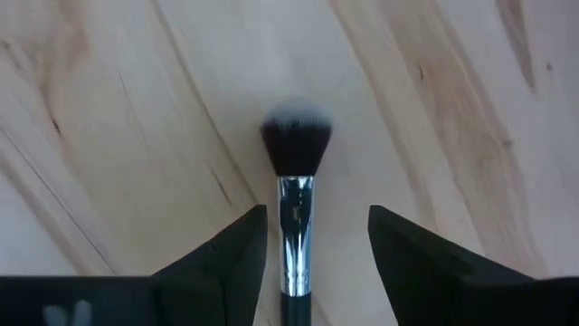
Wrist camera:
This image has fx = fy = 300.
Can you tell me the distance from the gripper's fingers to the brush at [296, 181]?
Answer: 1.5 cm.
